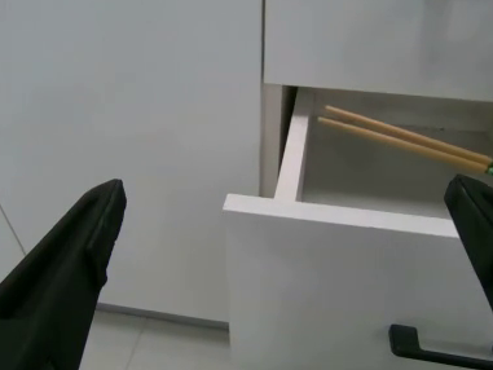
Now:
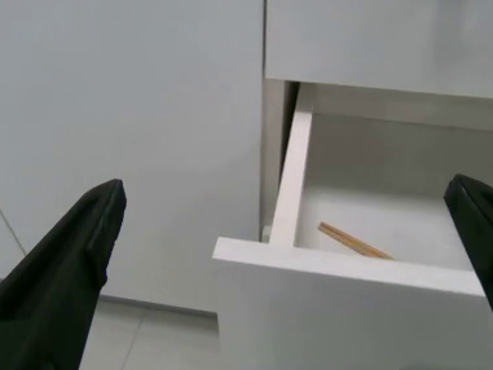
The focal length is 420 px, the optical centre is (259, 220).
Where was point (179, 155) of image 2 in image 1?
[181, 159]
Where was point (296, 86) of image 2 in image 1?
[294, 92]
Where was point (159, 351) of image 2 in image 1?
[159, 359]
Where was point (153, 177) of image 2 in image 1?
[156, 181]
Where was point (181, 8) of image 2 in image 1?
[185, 16]
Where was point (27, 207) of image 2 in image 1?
[33, 213]
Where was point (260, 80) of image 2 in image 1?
[259, 84]
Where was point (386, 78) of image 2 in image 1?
[377, 80]
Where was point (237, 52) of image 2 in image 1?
[237, 57]
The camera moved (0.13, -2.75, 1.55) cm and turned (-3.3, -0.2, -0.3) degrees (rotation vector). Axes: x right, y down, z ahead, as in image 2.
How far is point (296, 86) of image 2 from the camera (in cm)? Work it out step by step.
In image 1: (294, 92)
Lens distortion: small
Corrected for the turn = (294, 92) rotated by (3.3, 0.2, 0.3) degrees = (297, 65)
Parallax in y = 65 - 86 = -21 px
Pixels from centre = 65 - 220 = -155 px
Depth = (focal length * move down - pixels from centre * move ahead) / parallax = (420 * (-2.75) - (-155) * 1.55) / (-21) = (-1155 - (-240.25)) / (-21) = -914.75 / (-21) = 43.6 cm
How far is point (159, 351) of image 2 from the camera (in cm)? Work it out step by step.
In image 1: (159, 359)
Lens distortion: small
Corrected for the turn = (159, 359) rotated by (3.3, 0.2, 0.3) degrees = (162, 332)
Parallax in y = 332 - 351 = -19 px
Pixels from centre = 332 - 220 = 112 px
Depth = (focal length * move down - pixels from centre * move ahead) / parallax = (420 * (-2.75) - 112 * 1.55) / (-19) = (-1155 - 173.6) / (-19) = -1328.6 / (-19) = 69.9 cm
